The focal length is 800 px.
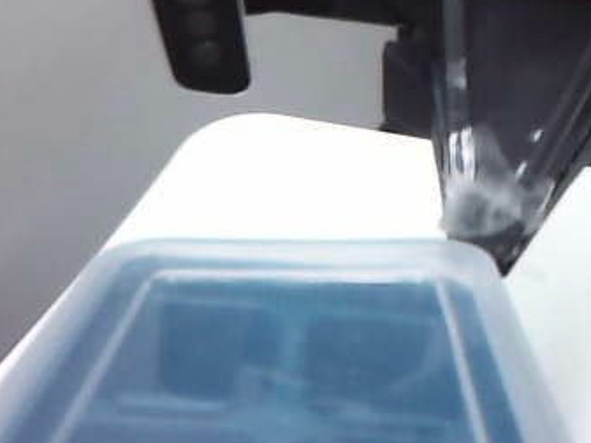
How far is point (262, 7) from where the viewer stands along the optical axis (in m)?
0.221

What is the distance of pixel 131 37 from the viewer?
0.936 meters

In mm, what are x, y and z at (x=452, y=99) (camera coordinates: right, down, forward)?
(31, -24, 155)

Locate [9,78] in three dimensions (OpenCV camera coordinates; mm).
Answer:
(-277, -141, 810)

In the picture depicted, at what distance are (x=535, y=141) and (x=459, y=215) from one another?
21 mm

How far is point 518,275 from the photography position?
0.428 meters

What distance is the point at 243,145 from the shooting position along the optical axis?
1.876ft

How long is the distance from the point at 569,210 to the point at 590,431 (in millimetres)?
158

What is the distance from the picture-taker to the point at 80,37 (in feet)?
2.876

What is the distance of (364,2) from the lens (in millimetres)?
208

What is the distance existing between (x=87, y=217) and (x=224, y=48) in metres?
0.780

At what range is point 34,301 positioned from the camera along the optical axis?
0.922 meters

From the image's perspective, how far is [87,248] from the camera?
0.978 meters

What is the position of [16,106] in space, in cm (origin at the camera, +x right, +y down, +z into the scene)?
(-27.7, -11.6, 82.9)

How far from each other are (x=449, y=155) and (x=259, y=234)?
1.126 feet

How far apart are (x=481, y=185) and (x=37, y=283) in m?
0.841

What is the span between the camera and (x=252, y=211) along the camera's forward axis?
1.669 ft

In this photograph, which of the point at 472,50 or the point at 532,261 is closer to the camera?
the point at 472,50

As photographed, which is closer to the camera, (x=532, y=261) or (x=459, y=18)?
(x=459, y=18)

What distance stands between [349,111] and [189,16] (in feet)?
4.314
